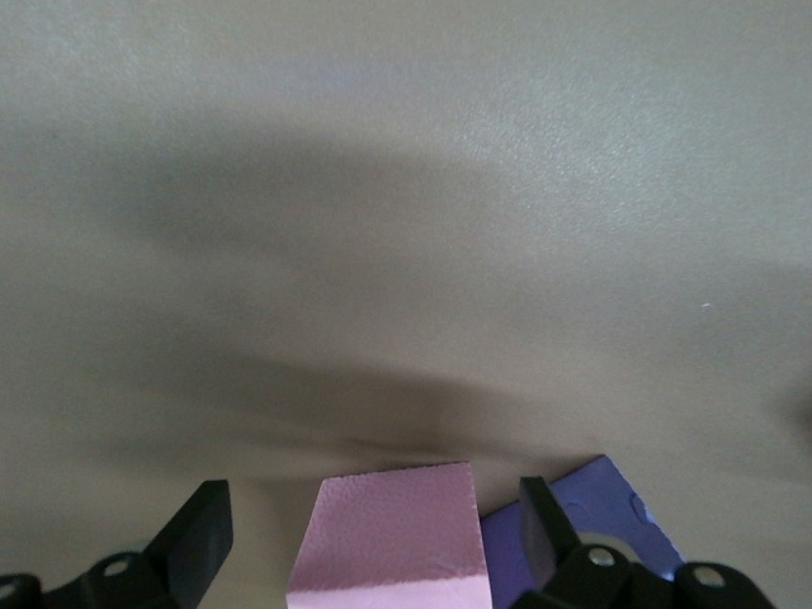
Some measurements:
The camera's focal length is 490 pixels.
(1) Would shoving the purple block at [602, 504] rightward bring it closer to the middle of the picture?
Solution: no
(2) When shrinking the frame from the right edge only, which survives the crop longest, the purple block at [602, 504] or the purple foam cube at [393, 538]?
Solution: the purple foam cube
